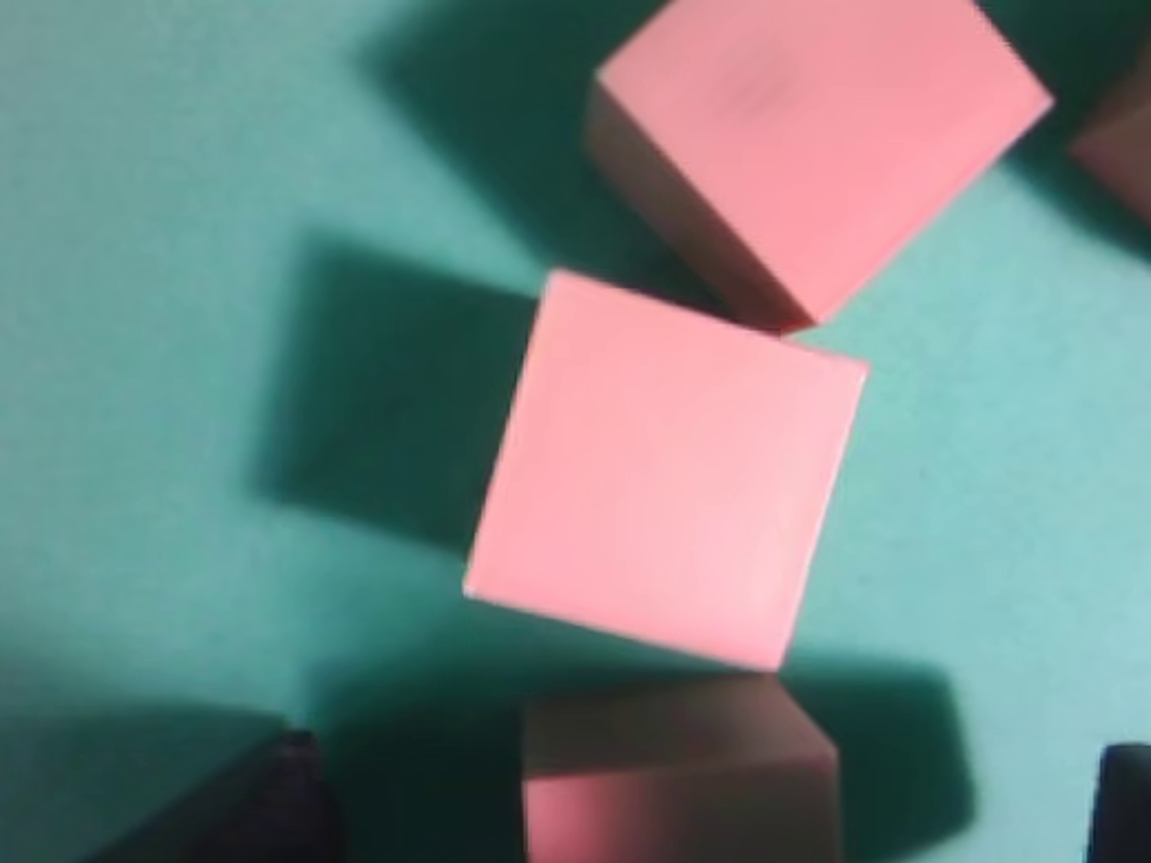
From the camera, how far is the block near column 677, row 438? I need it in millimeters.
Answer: In this image, the depth of the block near column 677, row 438 is roughly 95 millimeters.
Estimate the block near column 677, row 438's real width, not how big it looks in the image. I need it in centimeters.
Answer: Measured across, the block near column 677, row 438 comes to 3 centimeters.
